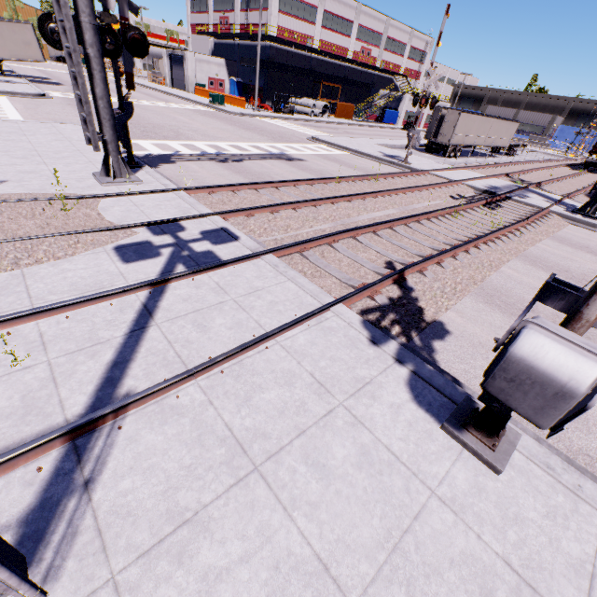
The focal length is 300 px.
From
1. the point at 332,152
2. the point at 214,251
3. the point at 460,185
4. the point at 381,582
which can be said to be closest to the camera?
the point at 381,582

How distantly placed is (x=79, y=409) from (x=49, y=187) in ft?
24.5

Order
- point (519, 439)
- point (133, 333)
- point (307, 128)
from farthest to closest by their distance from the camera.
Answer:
point (307, 128)
point (133, 333)
point (519, 439)

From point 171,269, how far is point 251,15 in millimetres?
53307

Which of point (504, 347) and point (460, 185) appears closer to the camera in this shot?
point (504, 347)

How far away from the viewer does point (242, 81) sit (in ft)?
153

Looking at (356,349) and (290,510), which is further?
(356,349)

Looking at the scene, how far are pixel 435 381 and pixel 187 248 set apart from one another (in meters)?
5.19

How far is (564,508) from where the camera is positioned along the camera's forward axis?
9.90ft

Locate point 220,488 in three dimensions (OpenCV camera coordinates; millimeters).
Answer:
(-710, 1731, 2723)

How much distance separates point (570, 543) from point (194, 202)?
9228 mm

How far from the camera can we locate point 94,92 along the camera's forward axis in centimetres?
763

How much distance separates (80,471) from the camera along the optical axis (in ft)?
8.76

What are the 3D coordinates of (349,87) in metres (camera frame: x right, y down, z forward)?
(9.02, -37.49, 52.97)

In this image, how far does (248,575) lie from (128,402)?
76.0 inches

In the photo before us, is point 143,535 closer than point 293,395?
Yes

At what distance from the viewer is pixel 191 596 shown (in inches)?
84.2

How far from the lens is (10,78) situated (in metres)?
26.4

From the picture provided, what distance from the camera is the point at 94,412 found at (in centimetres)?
297

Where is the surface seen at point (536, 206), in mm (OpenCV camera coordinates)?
(11895, -4586, 14898)

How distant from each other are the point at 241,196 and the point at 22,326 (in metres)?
7.29

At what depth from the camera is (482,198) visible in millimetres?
15195

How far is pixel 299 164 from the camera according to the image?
1591 cm
